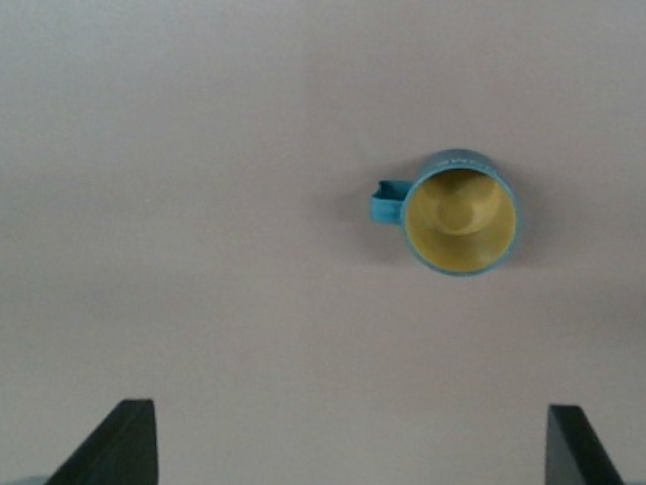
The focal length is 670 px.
**Question:** Compute the lateral displacement of the cup at (457, 219) from the center of the fingertips.
**Answer:** Taken left-right from the claw, the cup at (457, 219) is located 6.1 centimetres right.

**Question:** How far off is the cup at (457, 219) from whoever took this picture?
**Answer:** The range from the camera to the cup at (457, 219) is 55.3 centimetres.

